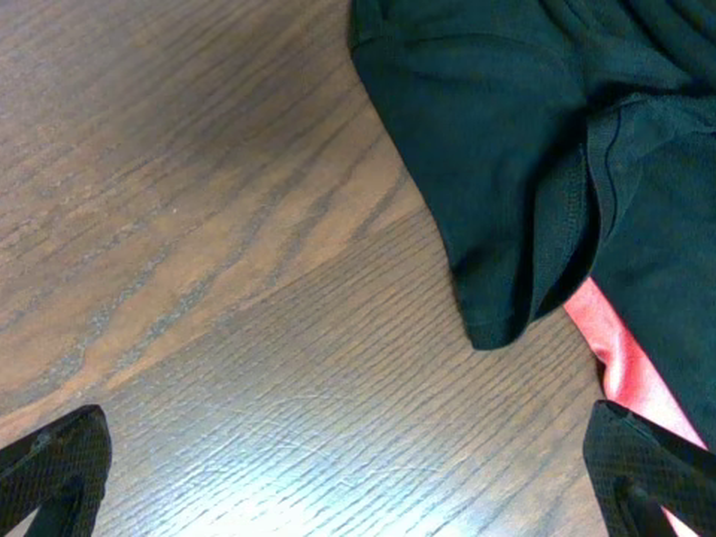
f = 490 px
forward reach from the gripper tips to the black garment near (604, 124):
6.8 inches
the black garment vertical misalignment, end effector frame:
Up: 1.4 inches
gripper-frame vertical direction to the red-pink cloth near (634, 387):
Down
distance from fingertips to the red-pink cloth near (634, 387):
8.6 inches
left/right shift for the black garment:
Right: 5.0 inches
